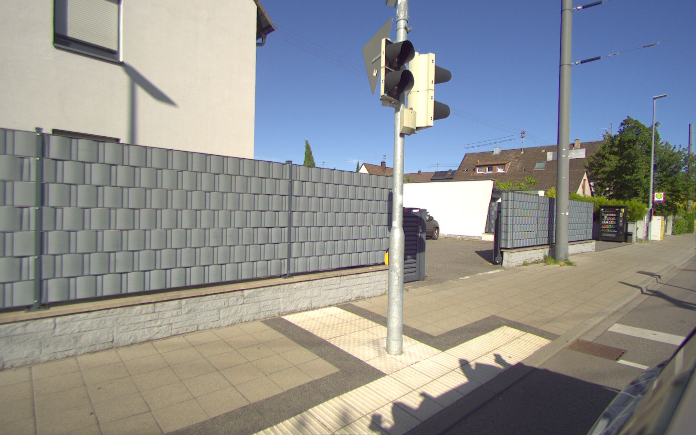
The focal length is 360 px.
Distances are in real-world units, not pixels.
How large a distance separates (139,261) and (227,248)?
0.90 metres

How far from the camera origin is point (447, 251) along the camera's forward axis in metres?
12.1

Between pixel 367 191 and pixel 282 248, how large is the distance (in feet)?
5.67

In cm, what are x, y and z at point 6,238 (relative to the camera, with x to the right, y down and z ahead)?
(-274, 19, 292)

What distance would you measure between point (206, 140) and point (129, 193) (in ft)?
19.7

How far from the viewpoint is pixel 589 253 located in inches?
499

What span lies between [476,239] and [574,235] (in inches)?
193

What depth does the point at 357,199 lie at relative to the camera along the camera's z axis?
5.55 metres

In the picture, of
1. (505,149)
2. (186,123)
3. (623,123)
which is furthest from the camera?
(505,149)

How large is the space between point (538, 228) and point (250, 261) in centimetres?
911

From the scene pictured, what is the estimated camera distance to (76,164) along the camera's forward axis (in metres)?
3.22

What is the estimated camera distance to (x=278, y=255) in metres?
4.63

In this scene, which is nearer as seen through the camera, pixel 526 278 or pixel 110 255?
pixel 110 255

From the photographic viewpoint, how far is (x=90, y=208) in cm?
327

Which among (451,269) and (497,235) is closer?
(451,269)

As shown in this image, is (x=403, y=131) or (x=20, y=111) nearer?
(x=403, y=131)

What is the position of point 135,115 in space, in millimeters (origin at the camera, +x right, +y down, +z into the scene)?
(-4592, -2075, 7946)

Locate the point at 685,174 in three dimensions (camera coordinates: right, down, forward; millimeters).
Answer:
(26428, -2857, 27803)

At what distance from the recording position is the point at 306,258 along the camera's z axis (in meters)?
4.95

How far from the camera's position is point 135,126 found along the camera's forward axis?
7.94 meters

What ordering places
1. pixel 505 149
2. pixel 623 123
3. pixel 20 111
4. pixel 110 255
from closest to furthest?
1. pixel 110 255
2. pixel 20 111
3. pixel 623 123
4. pixel 505 149

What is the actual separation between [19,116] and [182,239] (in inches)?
212

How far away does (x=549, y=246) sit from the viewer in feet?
35.6
